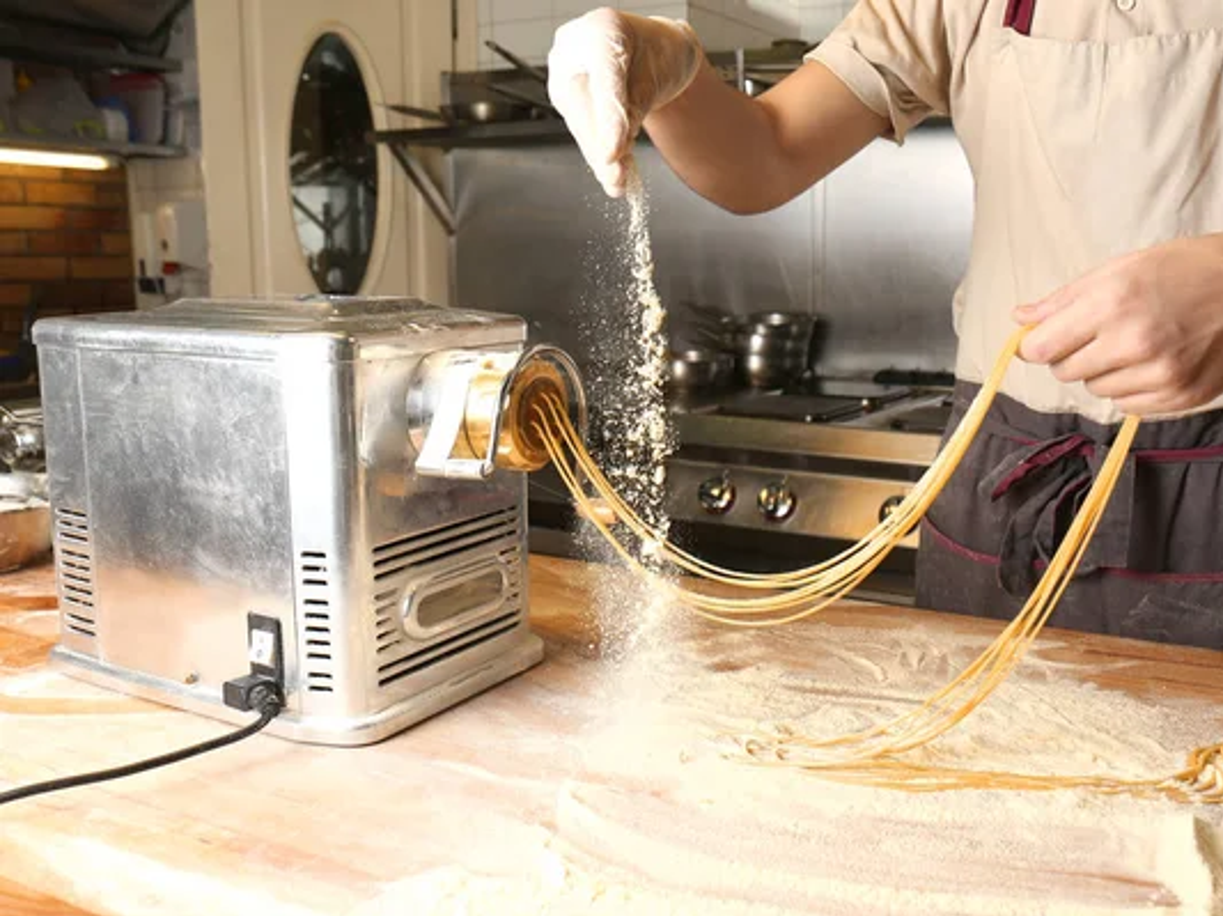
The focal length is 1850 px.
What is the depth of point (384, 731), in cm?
133.0
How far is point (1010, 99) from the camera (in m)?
1.648
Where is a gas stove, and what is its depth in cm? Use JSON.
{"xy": [797, 469], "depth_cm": 230.4}
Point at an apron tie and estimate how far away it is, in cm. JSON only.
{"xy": [1056, 508], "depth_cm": 161.4}
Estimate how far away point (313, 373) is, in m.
1.299
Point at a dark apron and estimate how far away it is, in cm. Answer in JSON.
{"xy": [1153, 536], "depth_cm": 160.9}
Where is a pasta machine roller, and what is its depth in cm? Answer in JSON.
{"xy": [297, 503], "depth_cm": 131.5}
